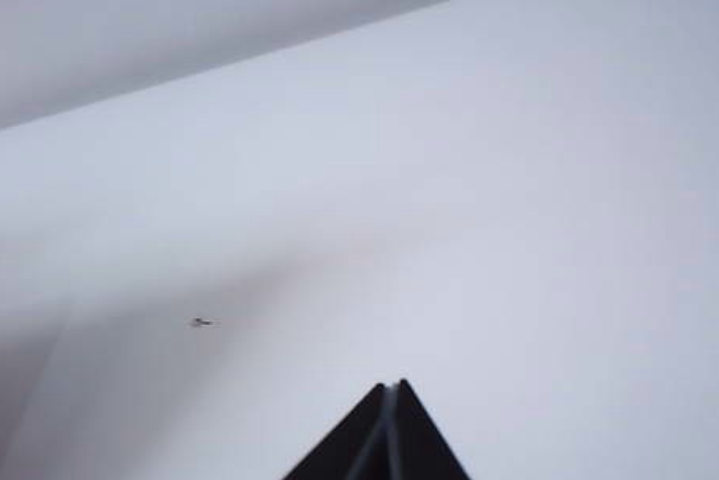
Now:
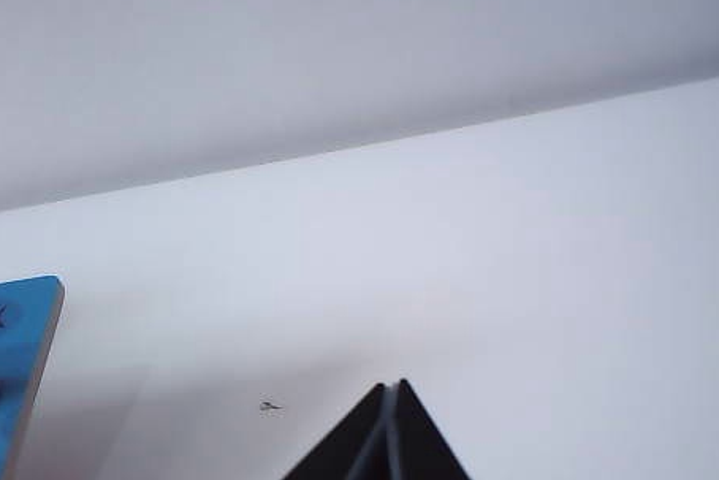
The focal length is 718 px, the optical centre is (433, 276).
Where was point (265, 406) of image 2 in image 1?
[196, 322]
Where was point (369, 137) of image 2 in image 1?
[291, 37]
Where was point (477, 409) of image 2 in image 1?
[423, 303]
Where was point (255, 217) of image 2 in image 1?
[173, 133]
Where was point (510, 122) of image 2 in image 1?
[441, 7]
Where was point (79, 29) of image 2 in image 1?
out of view
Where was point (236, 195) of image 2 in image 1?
[150, 112]
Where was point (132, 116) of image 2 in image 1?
[24, 35]
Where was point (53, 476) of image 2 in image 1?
out of view
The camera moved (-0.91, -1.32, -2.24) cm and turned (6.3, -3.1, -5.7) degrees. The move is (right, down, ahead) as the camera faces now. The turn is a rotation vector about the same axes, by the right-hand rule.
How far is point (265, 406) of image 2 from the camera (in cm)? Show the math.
Same point in image 1: (196, 322)
Lens distortion: small
Corrected for the turn = (196, 322) rotated by (-6.3, 3.1, 5.7) degrees = (229, 379)
Shift in x = 229 − 265 = -36 px
Pixels from centre = 229 − 433 = -204 px
Depth = (focal length × move right − pixels from centre × move ahead) ÷ shift = (718 × (-0.91) − (-204) × (-2.24)) ÷ (-36) = (-653.38 − 456.96) ÷ (-36) = -1110.34 ÷ (-36) = 30.8 cm
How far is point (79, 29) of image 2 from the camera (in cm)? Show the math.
Same point in image 1: out of view, so can't triangulate
Depth ≈ 52.8 cm
